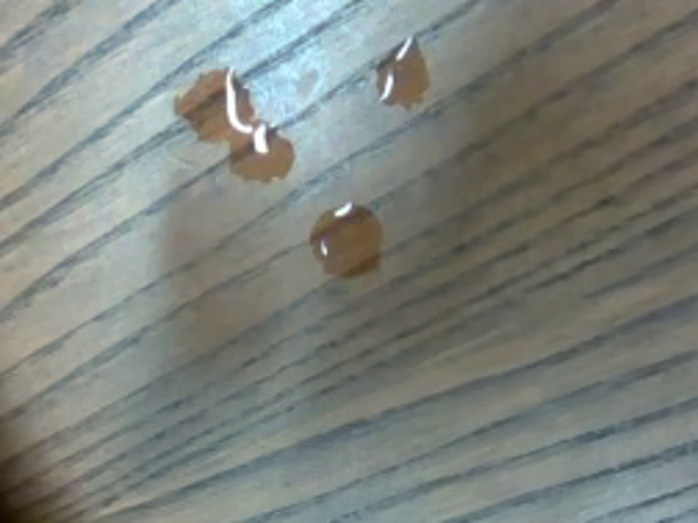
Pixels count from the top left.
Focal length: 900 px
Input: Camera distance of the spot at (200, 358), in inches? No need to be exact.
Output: 7
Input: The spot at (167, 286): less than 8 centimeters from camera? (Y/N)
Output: N
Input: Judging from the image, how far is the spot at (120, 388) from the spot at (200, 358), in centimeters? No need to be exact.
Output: 2
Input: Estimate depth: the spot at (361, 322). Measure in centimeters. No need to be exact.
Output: 17
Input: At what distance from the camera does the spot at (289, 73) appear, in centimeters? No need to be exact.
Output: 16
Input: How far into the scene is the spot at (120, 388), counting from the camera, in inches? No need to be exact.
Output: 7
